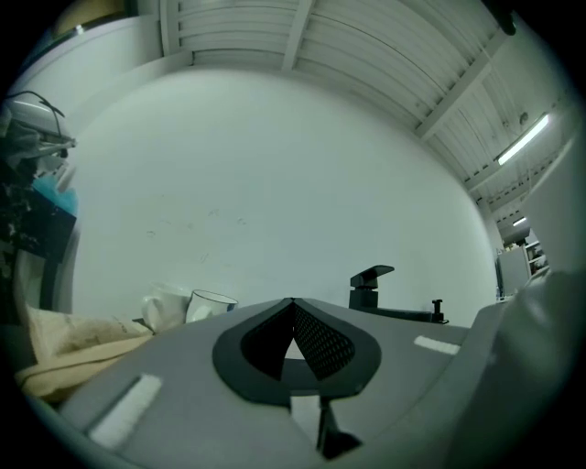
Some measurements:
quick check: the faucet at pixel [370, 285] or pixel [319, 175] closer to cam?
the faucet at pixel [370, 285]
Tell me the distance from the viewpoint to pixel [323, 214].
approximately 13.9 inches
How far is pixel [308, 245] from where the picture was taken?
approximately 12.3 inches
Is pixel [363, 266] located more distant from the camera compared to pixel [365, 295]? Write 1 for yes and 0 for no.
1
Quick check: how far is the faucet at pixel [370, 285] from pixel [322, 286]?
approximately 3.9 inches
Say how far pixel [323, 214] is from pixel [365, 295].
approximately 8.4 inches
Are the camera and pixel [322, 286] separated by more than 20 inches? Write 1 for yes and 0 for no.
0
